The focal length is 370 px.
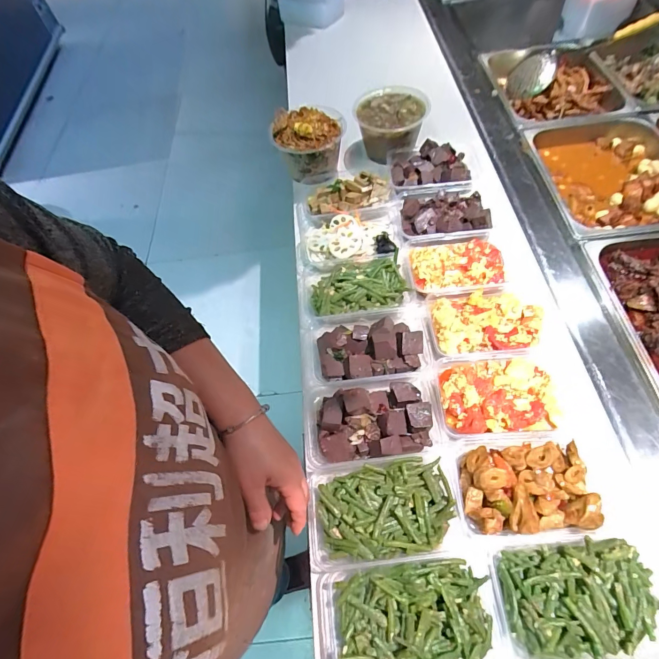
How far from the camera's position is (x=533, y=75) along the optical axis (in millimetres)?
953

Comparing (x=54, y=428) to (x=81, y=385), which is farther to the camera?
(x=81, y=385)

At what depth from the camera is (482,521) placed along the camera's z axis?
0.380 metres

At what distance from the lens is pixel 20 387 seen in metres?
0.179

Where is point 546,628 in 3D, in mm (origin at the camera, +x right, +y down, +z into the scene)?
(209, 289, 319)

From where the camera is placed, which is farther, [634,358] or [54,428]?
[634,358]

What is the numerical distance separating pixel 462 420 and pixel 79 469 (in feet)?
1.310

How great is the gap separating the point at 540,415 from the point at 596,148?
70.4cm

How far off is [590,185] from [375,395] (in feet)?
2.205

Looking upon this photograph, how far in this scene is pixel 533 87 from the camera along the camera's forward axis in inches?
36.73

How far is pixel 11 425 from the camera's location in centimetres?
17.0

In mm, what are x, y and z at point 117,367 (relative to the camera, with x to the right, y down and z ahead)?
(-125, 24, 222)

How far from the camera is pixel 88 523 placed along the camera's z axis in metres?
0.169

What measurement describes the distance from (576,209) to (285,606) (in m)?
1.273

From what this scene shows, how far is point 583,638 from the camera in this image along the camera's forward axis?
315 mm

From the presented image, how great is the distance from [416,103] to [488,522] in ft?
2.450

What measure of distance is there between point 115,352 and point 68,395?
0.131 feet

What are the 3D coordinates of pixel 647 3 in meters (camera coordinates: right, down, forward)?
(0.985, -0.994, 1.206)

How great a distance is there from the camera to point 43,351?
7.61 inches

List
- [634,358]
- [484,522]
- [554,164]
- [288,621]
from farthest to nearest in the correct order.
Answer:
[288,621]
[554,164]
[634,358]
[484,522]

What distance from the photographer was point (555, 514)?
380mm

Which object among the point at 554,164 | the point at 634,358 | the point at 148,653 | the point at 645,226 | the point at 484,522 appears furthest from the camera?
the point at 554,164

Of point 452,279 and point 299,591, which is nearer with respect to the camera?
point 452,279
